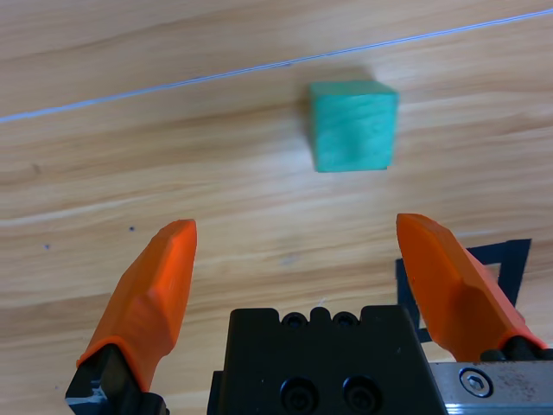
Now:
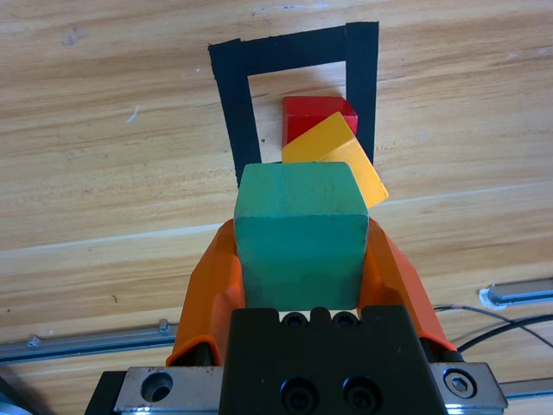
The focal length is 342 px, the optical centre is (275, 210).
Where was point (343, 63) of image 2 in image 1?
[498, 264]
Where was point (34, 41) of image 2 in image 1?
[264, 263]
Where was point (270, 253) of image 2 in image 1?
out of view
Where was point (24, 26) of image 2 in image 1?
[260, 255]
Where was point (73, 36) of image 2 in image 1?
[295, 259]
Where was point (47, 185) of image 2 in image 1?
hidden
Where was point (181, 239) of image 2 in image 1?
hidden
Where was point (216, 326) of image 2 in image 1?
on the gripper
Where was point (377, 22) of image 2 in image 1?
[529, 239]
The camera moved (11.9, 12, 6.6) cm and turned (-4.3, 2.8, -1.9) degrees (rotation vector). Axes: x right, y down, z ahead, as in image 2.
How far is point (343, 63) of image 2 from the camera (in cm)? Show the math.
In image 1: (498, 264)
Lens distortion: small
Without the rotation = (498, 264) rotated by (4.3, -2.8, 1.9) degrees = (472, 244)
Parallax in y = 244 - 63 = 181 px
Pixels from centre = 244 - 210 = 34 px
Depth = (focal length * move down - pixels from centre * move ahead) / parallax = (342 * 12 - 34 * 6.6) / 181 = (4104 - 224.4) / 181 = 3879.6 / 181 = 21.4 cm
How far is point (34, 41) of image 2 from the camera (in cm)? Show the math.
In image 1: (264, 263)
Lens distortion: small
Without the rotation = (264, 263) rotated by (4.3, -2.8, 1.9) degrees = (246, 236)
Parallax in x = 246 - 34 = 212 px
Pixels from centre = 246 - 275 = -29 px
Depth = (focal length * move right - pixels from centre * move ahead) / parallax = (342 * 11.9 - (-29) * 6.6) / 212 = (4069.8 - (-191.4)) / 212 = 4261.2 / 212 = 20.1 cm
